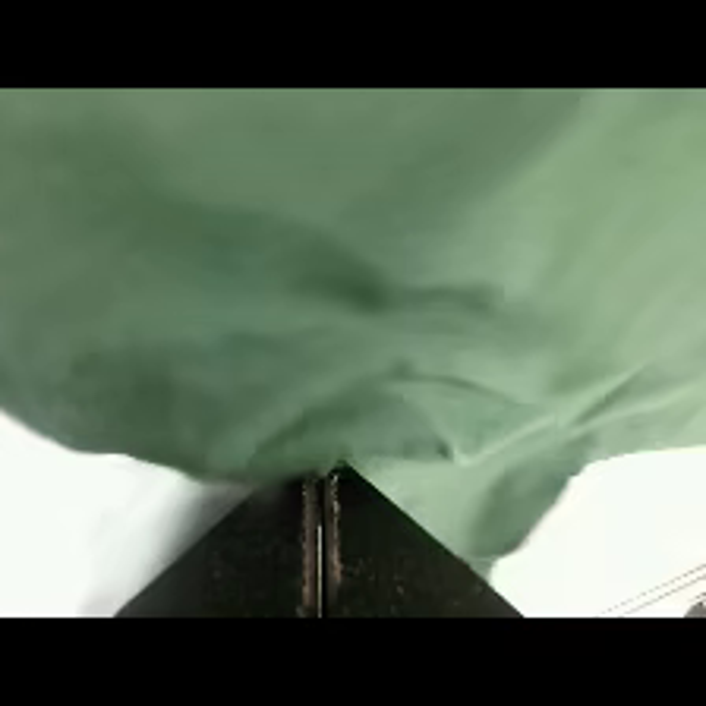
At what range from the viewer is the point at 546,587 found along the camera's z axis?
0.404m

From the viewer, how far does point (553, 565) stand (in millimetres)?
387

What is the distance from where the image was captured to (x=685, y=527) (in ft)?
1.580

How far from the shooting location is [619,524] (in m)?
0.408
